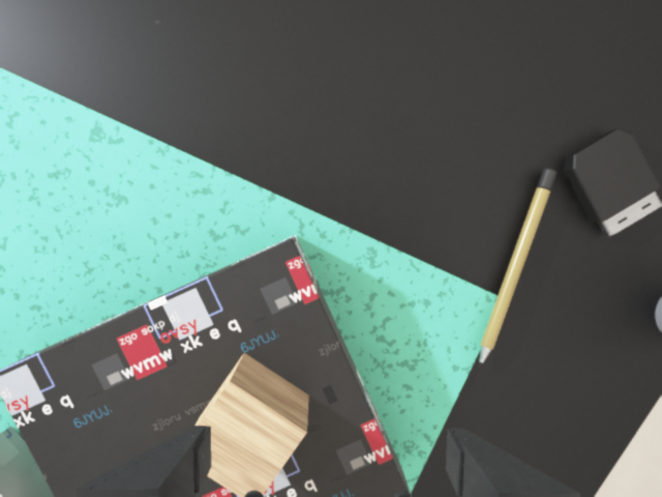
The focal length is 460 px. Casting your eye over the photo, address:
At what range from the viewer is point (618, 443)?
267mm

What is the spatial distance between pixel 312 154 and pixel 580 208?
0.501 ft

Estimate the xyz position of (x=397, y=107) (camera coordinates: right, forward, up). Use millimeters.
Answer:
(36, 249, 77)

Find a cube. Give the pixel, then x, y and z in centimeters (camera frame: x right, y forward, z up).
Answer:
(253, 427), at (-3.1, 18.1, -7.1)

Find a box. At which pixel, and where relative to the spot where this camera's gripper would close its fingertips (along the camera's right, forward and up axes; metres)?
(183, 366), offset (-0.069, 0.063, 0.011)

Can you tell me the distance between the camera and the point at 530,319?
0.853ft

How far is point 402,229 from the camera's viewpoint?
0.833ft

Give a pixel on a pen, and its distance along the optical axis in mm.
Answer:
[516,262], 248 mm

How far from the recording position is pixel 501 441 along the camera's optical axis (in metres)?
0.265

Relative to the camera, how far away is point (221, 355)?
0.216 metres

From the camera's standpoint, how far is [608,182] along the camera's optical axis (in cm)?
24.3

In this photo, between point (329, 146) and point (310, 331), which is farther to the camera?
point (329, 146)

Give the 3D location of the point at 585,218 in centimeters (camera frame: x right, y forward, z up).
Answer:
(14.3, 25.7, 1.7)

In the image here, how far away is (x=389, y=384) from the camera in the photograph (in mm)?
257

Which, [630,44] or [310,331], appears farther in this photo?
[630,44]

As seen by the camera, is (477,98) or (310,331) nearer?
(310,331)

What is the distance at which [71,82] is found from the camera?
243 millimetres

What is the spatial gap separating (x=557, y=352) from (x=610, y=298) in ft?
0.142

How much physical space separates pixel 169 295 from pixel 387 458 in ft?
0.429

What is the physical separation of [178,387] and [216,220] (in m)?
0.088
